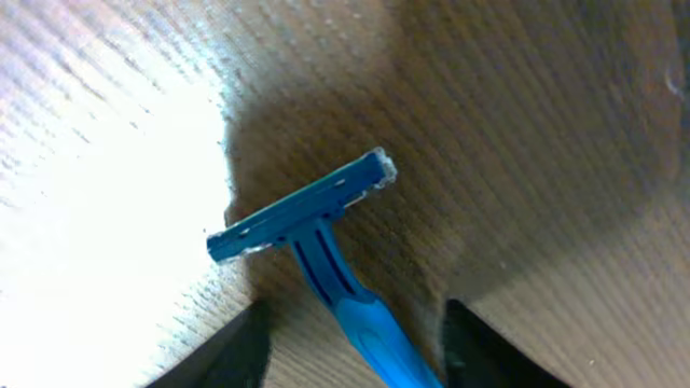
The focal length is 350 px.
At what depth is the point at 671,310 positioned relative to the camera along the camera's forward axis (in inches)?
4.27

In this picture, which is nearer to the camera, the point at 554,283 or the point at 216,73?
the point at 216,73

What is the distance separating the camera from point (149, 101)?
6.9 cm

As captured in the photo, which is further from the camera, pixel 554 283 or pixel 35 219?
pixel 554 283

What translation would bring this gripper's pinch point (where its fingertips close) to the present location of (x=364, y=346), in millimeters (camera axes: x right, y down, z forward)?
(5, 0, -17)

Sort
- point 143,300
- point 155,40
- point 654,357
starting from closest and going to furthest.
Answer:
point 155,40
point 143,300
point 654,357

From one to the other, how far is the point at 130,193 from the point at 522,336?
11.6 cm

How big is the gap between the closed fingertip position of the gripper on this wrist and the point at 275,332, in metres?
0.020

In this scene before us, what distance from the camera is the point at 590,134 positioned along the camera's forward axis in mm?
80

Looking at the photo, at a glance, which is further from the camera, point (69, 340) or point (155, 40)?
point (69, 340)

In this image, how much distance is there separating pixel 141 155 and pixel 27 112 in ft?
0.071

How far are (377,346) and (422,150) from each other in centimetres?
4.5

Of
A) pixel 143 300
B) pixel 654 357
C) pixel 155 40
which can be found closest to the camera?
pixel 155 40

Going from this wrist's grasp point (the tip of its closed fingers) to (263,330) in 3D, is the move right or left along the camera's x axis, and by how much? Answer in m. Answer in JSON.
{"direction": "left", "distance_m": 0.021}

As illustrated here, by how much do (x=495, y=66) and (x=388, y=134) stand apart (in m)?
0.026

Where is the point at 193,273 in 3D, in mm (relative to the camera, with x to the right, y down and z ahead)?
(-39, 20, 87)

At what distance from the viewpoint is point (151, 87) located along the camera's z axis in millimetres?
68

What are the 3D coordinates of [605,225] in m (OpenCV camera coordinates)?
(0.069, 0.008, 0.092)

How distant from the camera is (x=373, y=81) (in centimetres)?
7.1

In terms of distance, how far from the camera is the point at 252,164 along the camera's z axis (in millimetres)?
77

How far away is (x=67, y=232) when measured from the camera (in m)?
0.080

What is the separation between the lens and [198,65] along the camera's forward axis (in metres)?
0.067

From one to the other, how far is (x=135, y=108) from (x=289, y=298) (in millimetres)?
57

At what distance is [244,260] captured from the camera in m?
0.087

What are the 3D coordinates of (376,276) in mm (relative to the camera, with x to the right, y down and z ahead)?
(8, 22, 93)

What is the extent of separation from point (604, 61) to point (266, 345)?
0.106m

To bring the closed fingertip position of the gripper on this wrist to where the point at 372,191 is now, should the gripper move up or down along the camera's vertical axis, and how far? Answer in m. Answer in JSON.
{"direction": "up", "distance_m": 0.035}
